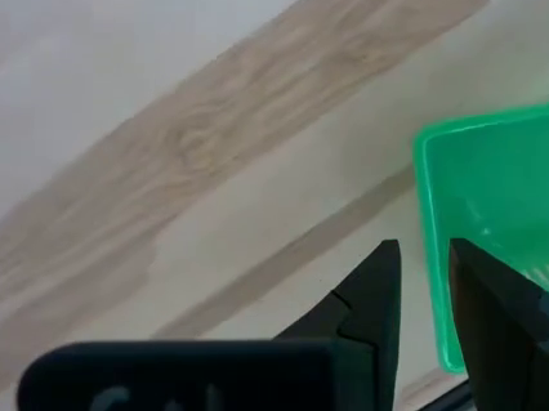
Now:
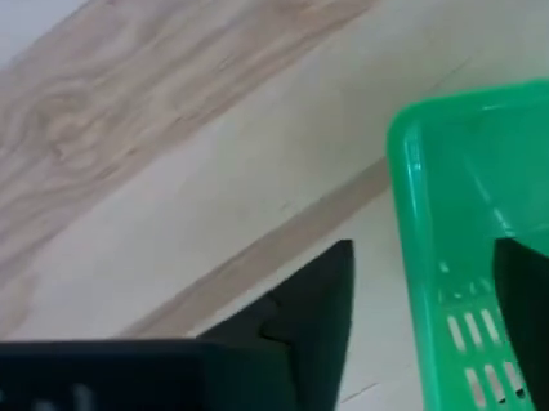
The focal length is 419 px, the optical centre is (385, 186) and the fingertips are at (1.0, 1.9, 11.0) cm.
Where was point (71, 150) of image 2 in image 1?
[194, 156]
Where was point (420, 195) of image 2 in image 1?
[437, 190]
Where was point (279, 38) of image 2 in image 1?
[343, 78]
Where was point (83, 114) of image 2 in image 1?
[207, 130]
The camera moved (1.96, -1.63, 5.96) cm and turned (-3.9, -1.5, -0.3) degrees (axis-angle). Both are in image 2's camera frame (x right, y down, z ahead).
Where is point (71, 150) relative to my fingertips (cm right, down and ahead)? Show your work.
Match in image 1: (194, 156)
Lens distortion: small
Corrected for the turn = (194, 156) rotated by (3.9, 1.5, 0.3) degrees = (206, 127)
Parallax in x = 206 − 71 = 135 px
Pixels from centre = 206 − 385 = -179 px
Depth = (focal length × move right − pixels from centre × move ahead) / parallax = (419 × 1.96 − (-179) × 5.96) / 135 = (821.24 − (-1066.84)) / 135 = 1888.08 / 135 = 14.0 cm
Right of the camera = (x − centre x) × depth / focal length = (71 − 385) × 14.0 / 419 = -10.5 cm
Down from the camera = (y − centre y) × depth / focal length = (150 − 186) × 14.0 / 419 = -1.2 cm
Offset = (right, down, depth) − fingertips = (-10.5, -1.2, 14.0) − (1.0, 1.9, 11.0) = (-11.5, -3.1, 3.0) cm
If I closed now, would that point be between the fingertips? no
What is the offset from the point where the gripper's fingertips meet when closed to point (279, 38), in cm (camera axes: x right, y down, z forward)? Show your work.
Match in image 1: (343, 78)
Lens distortion: small
Corrected for the turn = (343, 78) rotated by (3.9, 1.5, 0.3) degrees = (354, 47)
Parallax in x = 354 − 279 = 75 px
Pixels from centre = 354 − 385 = -31 px
Depth = (focal length × move right − pixels from centre × move ahead) / parallax = (419 × 1.96 − (-31) × 5.96) / 75 = (821.24 − (-184.76)) / 75 = 1006 / 75 = 13.4 cm
Right of the camera = (x − centre x) × depth / focal length = (279 − 385) × 13.4 / 419 = -3.4 cm
Down from the camera = (y − centre y) × depth / focal length = (38 − 186) × 13.4 / 419 = -4.7 cm
Offset = (right, down, depth) − fingertips = (-3.4, -4.7, 13.4) − (1.0, 1.9, 11.0) = (-4.4, -6.6, 2.4) cm
If I closed now, would that point be between the fingertips? no
